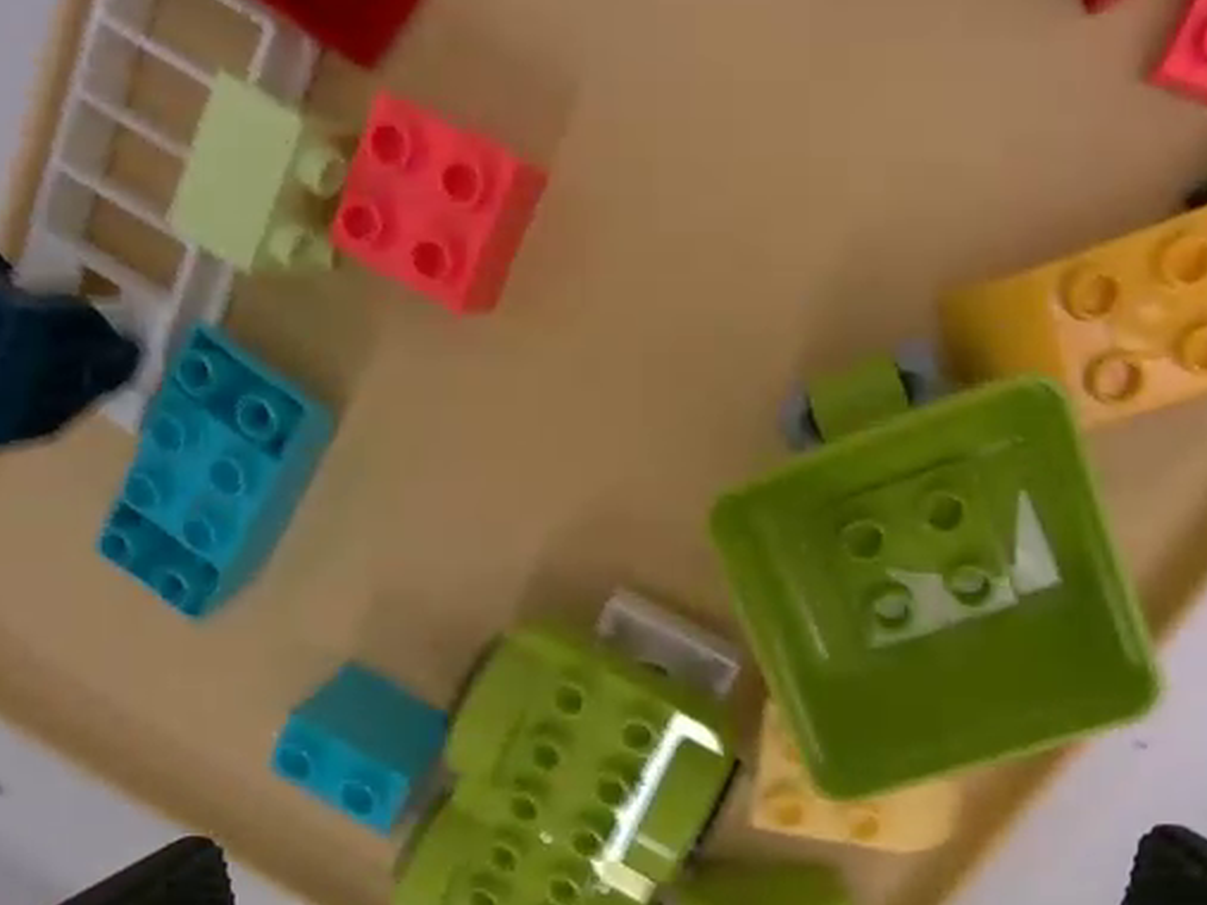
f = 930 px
[request] will need to grip the small blue brick seen at (358, 744), how wide is it
[mm] Roughly is fine. Just the number.
[reply] 35
[request] Depth reading at the small blue brick seen at (358, 744)? [mm] Roughly is fine. Just the number.
[reply] 215
[request] Could you estimate how far the open-topped green block seen at (929, 601) is from the camera? [mm] Roughly is fine. Just the number.
[reply] 182
[request] i need the depth for the pale green block seen at (251, 167)
[mm] Roughly is fine. Just the number.
[reply] 180
[request] What would you say the width of the red brick seen at (443, 208) is? [mm] Roughly is fine. Just the number.
[reply] 36
